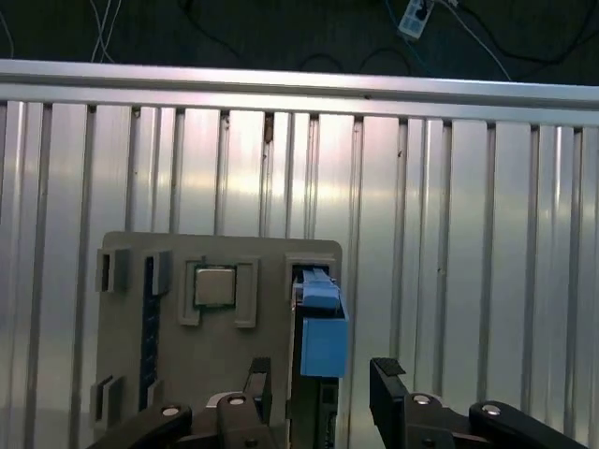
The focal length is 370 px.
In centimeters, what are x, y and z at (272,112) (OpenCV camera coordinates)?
(-2.3, -10.6, 33.4)

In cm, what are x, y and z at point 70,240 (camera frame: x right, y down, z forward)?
(-20.2, 1.0, 32.7)

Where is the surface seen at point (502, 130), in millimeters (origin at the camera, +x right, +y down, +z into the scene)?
(184, -90, 332)

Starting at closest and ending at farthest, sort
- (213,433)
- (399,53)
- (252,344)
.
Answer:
1. (213,433)
2. (252,344)
3. (399,53)

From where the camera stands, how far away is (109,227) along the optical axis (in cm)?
32.8

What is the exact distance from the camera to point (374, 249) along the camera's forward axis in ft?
1.078

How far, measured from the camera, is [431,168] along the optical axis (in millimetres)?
331

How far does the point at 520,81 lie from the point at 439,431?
1.414m

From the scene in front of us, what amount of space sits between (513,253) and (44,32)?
4.958 ft

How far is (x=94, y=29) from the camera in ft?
3.958

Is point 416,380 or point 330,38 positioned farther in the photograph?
point 330,38

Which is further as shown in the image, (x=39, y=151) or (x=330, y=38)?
(x=330, y=38)

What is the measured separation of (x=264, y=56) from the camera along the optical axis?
1.199 m

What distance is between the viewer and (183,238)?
1.049 ft

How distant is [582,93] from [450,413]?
350 millimetres

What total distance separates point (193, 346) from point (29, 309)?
5.97 inches

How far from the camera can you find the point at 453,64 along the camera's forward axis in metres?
1.199

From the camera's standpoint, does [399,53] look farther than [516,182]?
Yes

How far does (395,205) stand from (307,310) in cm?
19.0

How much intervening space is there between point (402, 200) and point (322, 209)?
0.074 m

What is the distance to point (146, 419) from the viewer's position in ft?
0.329

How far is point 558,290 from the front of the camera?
32.8 cm

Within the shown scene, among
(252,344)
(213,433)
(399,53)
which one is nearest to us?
(213,433)
